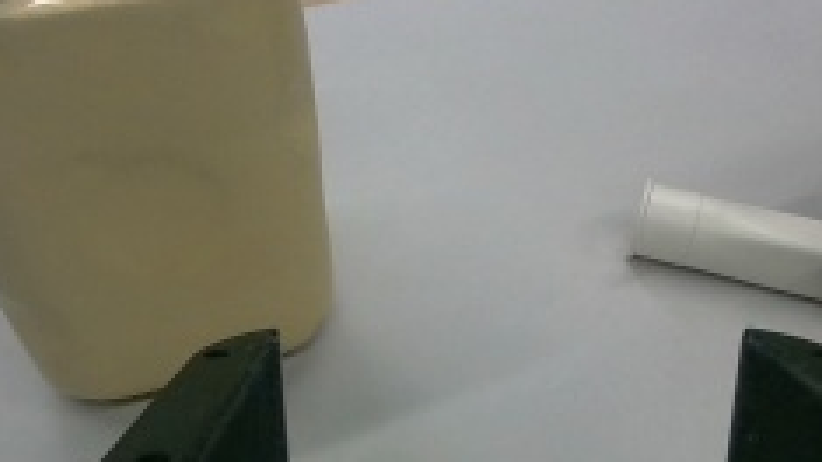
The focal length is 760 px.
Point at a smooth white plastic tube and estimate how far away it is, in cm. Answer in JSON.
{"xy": [778, 250], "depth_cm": 23.9}
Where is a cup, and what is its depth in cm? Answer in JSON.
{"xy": [106, 103], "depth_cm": 14.8}
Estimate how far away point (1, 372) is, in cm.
22.0
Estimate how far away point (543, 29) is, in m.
0.40
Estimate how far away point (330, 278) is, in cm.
22.0
